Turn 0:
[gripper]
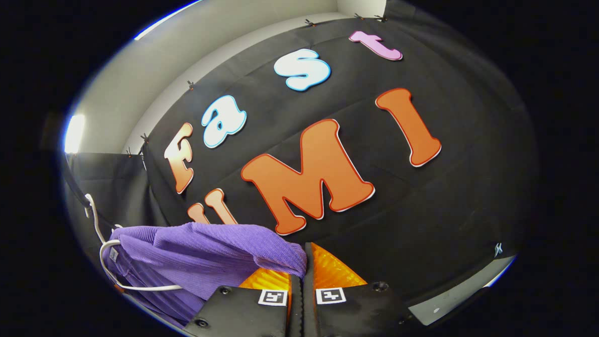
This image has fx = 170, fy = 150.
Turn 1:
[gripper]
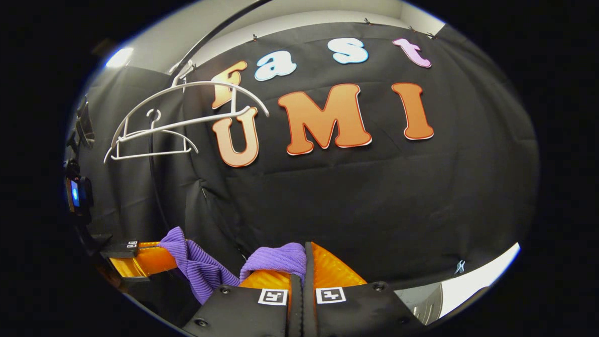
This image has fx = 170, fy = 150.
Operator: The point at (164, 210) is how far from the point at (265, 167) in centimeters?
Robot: 73.0
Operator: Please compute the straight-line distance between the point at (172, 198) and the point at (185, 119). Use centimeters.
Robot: 56.5
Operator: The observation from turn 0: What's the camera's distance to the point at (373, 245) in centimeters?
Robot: 48.1
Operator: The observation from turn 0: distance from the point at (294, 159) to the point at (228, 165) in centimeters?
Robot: 27.0
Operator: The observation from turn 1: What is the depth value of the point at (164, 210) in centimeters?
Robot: 69.6
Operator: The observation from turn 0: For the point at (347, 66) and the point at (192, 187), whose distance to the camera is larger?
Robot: point at (192, 187)
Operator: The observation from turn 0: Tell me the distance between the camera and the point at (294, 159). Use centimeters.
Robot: 53.7
